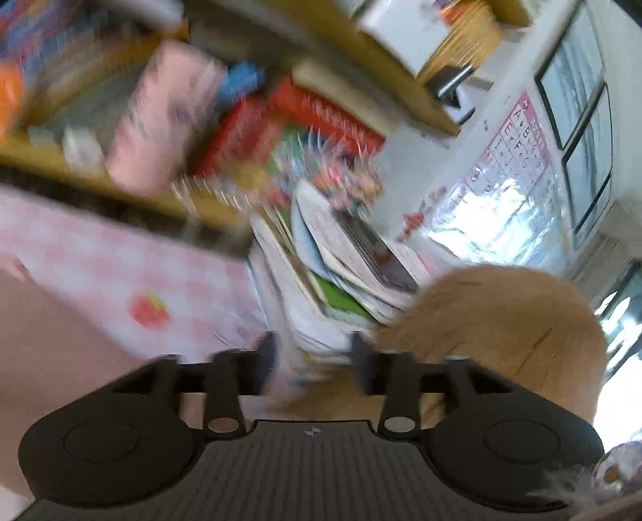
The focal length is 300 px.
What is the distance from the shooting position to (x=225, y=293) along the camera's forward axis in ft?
1.063

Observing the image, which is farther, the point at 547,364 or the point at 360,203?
the point at 360,203

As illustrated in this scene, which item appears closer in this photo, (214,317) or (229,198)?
(214,317)

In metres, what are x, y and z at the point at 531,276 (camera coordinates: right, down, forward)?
(0.187, 0.008, 0.202)

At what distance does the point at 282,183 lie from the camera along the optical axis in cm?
41.5

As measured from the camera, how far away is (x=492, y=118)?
37.7cm

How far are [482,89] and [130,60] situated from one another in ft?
1.658

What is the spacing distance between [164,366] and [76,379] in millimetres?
143

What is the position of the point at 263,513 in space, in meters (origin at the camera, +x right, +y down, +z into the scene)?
(-0.007, 0.038, 0.034)

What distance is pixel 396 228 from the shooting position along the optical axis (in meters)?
0.475

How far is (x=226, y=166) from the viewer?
15.28 inches

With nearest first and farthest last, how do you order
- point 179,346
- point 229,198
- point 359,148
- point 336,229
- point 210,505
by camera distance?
1. point 210,505
2. point 179,346
3. point 336,229
4. point 229,198
5. point 359,148

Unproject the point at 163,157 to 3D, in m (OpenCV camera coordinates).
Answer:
(-0.153, -0.115, 0.273)

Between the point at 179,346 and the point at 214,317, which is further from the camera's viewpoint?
the point at 214,317

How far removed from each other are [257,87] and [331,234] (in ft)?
0.720

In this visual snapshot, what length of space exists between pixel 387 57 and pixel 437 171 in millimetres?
212

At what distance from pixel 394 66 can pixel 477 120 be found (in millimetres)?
184

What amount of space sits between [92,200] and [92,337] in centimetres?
19.1

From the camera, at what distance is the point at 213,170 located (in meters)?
0.374

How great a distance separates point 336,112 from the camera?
397 mm

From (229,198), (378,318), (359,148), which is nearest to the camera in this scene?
(378,318)

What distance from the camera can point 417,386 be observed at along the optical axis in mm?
71

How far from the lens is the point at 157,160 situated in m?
0.271
